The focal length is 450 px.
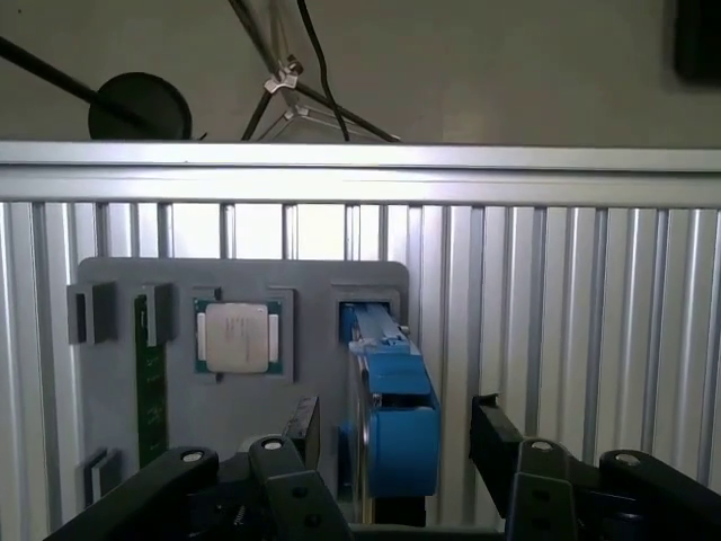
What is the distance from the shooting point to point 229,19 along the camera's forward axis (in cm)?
110.6

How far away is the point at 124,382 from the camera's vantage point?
278 millimetres

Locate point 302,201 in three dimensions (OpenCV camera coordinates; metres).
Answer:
(-0.037, -0.048, 0.286)

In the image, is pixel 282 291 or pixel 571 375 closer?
pixel 282 291

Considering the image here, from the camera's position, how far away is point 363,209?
287 millimetres

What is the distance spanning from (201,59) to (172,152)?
0.99 metres

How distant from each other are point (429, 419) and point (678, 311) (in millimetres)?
255

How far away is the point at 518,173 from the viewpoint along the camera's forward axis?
0.29 m

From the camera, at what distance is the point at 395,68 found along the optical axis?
111.5cm

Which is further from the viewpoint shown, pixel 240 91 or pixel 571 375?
pixel 240 91

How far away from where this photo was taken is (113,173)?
28.1cm

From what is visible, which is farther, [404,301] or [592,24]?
[592,24]

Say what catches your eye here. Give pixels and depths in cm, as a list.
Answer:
- blue plastic bracket (398,406): 13.5 cm

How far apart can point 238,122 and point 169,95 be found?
167mm

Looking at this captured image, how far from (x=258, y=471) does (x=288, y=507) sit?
0.059 feet

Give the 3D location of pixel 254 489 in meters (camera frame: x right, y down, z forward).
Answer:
(-0.026, 0.051, 0.107)

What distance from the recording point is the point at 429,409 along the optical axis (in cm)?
13.2

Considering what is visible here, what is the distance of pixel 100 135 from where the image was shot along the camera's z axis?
1039 millimetres
